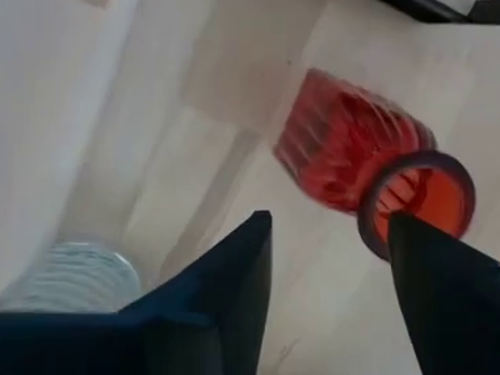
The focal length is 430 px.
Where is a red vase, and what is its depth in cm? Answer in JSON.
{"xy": [362, 175], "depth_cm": 14.7}
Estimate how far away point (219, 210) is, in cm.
23.1
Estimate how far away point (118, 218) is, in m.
0.22
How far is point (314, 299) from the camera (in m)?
0.26
